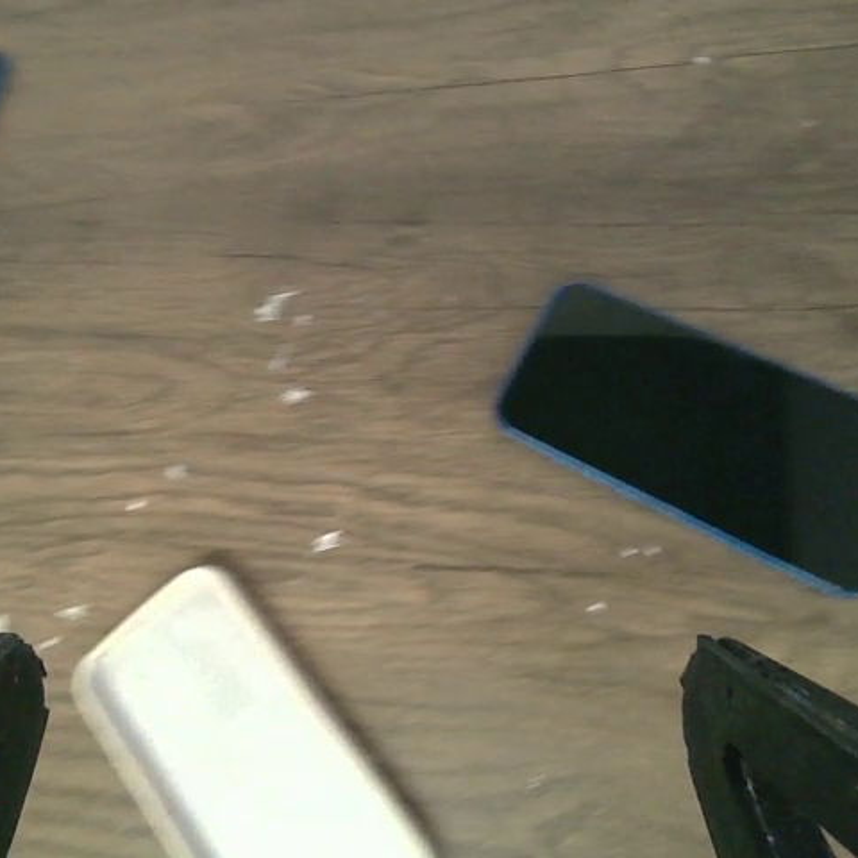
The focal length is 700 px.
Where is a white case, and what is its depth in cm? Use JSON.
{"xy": [233, 758], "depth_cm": 27.2}
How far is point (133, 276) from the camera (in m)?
0.35
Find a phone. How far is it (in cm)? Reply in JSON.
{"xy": [733, 442], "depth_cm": 26.0}
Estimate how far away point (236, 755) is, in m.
0.27
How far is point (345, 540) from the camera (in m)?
0.29
